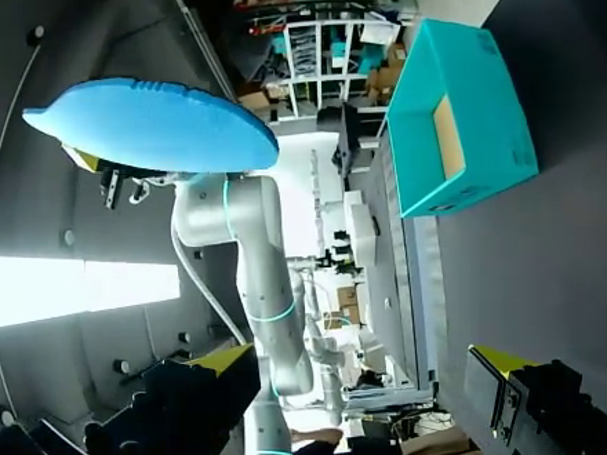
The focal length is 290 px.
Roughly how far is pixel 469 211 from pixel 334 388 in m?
1.612

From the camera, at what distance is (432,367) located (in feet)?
3.667

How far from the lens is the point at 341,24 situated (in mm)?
2821

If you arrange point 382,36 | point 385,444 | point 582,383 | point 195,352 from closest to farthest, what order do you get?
1. point 582,383
2. point 385,444
3. point 382,36
4. point 195,352

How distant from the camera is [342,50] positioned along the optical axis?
317.5cm

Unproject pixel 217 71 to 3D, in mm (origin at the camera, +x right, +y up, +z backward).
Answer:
(-1429, 2372, -3876)

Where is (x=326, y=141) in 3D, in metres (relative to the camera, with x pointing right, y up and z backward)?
(0.345, 1.446, -4.722)

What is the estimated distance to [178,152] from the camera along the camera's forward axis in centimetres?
15.0

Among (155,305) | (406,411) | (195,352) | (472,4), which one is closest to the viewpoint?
(472,4)

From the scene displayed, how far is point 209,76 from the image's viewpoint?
12.571 feet

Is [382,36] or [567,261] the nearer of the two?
[567,261]

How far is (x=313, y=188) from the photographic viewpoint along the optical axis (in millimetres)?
4133

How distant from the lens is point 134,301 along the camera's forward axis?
1.755m

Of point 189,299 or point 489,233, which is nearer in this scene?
point 489,233

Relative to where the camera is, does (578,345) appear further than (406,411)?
No

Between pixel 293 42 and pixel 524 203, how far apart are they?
11.017ft

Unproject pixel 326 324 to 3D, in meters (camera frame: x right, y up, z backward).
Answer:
(0.322, -1.507, -4.332)

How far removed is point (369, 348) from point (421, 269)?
133.53 inches

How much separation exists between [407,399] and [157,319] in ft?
10.136

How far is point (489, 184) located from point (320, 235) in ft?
12.207

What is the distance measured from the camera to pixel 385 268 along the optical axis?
1.687 metres

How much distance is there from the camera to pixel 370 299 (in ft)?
8.242

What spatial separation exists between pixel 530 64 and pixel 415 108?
40.9 cm
